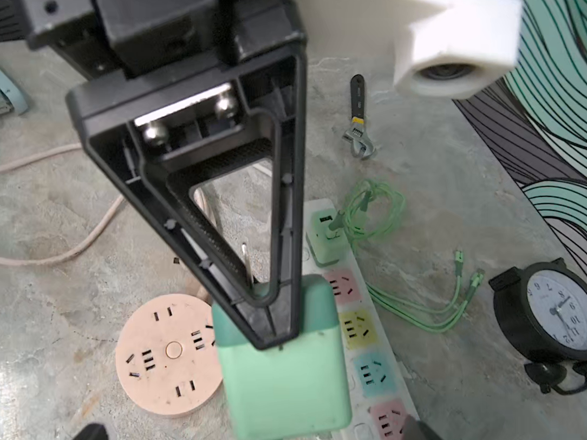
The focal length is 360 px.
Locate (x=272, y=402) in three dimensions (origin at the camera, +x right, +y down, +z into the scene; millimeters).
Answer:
(-7, 55, 115)

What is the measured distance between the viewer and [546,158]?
57.0 cm

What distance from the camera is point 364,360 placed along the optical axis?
1.172 feet

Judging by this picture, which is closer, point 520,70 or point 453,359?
point 453,359

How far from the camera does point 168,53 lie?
9.1 centimetres

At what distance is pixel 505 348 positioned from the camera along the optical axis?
439 mm

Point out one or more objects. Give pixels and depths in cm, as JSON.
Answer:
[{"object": "green plug", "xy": [282, 380], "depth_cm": 11.5}]

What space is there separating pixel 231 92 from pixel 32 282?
13.93 inches

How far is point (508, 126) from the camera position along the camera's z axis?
606 millimetres

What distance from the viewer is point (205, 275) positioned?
0.348 feet

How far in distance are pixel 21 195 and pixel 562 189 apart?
0.70 metres

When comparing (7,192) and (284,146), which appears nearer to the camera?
(284,146)

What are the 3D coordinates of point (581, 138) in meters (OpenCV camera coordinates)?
(0.372, -0.098, 0.531)

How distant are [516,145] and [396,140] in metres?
0.19

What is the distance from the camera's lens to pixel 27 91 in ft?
1.45

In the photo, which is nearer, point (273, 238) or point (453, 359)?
point (273, 238)

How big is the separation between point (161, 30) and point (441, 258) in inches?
18.04

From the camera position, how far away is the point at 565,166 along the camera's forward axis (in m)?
0.55
